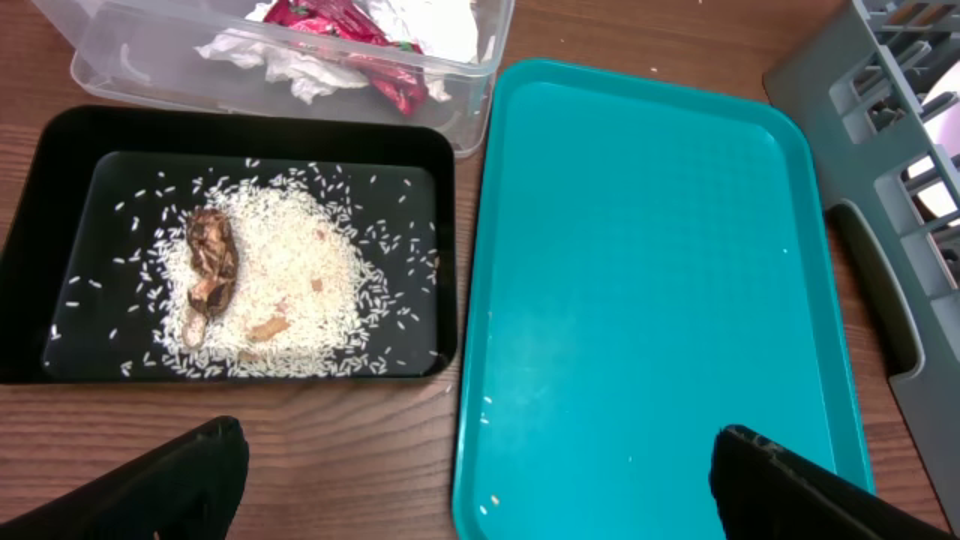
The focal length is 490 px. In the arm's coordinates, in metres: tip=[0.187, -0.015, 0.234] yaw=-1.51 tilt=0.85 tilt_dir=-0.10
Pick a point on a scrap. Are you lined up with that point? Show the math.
Scrap: at (207, 270)
Spot straight below the gripper: (411, 457)
Error right in the picture ≈ -0.140 m
Error up in the picture ≈ 0.113 m
Picture right, in the arm's axes = (cos(yaw), sin(yaw)) = (cos(-1.51), sin(-1.51)) = (0.061, -0.998)
Picture up, in the arm's axes = (-sin(yaw), cos(yaw)) = (0.998, 0.061)
Move = error right * picture right + error up * picture up = -0.140 * (0.061, -0.998) + 0.113 * (0.998, 0.061) = (0.104, 0.147) m
New position = tip + move = (0.187, -0.015) + (0.104, 0.147) = (0.291, 0.132) m
Distance to move = sqrt(0.104^2 + 0.147^2) = 0.180 m
Lined up (within 0.02 m)? 0.180 >= 0.02, so no
